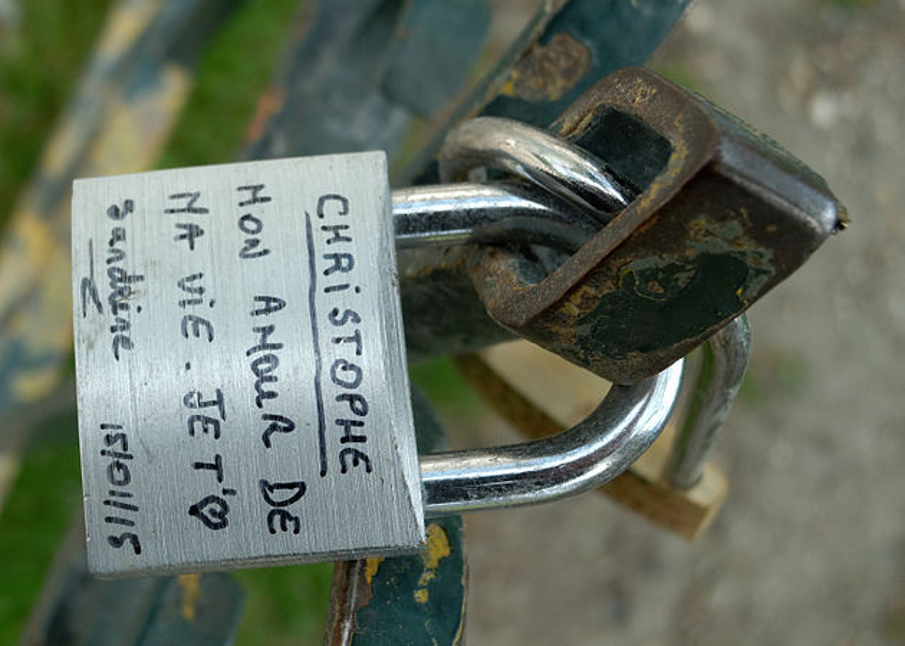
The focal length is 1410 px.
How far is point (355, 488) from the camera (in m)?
0.17
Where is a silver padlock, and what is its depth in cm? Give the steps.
Location: (288, 368)
Endpoints: (76, 342), (667, 415)
Size in pixels = √((667 - 76)² + (415 - 342)²) = 595 px
True size ≈ 7.4 cm
Depth = focal length · true size / size in pixels = 1410 · 7.4 / 595 = 17.5 cm
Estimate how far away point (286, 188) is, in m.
0.18
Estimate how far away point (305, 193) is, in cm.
18.1
